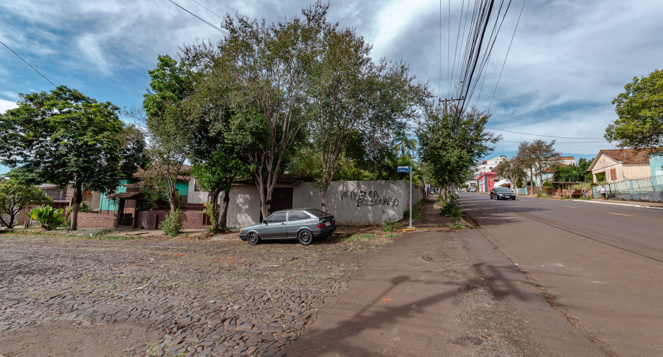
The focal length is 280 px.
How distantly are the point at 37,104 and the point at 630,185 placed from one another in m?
47.8

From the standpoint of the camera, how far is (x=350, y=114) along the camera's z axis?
12391 mm

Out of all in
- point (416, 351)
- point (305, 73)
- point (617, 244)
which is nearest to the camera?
point (416, 351)

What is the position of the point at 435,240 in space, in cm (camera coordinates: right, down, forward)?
(364, 216, 997)

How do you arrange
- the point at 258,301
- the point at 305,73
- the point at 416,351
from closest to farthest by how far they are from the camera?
the point at 416,351
the point at 258,301
the point at 305,73

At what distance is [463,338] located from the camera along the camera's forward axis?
3340mm

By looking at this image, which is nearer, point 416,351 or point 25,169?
point 416,351

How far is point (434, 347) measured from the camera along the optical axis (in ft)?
10.4

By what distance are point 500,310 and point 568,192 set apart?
40.6m

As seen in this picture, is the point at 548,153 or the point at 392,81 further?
the point at 548,153

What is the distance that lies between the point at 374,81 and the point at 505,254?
8.03 meters

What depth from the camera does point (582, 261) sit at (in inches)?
252

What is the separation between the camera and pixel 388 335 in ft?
11.4

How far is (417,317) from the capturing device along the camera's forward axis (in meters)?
3.96

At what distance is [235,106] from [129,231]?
12.0m

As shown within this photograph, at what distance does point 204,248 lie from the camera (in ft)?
36.7

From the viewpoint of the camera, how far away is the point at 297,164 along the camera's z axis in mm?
16688

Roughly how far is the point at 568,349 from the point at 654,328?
141 centimetres

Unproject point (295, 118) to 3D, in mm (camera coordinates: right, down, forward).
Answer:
(-1716, -2869, 13461)

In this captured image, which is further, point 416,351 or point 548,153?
point 548,153

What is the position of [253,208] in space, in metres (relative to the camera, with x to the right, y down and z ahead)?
(-4.74, 1.83, 17.17)

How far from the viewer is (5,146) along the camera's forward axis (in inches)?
626

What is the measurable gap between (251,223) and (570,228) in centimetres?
1518
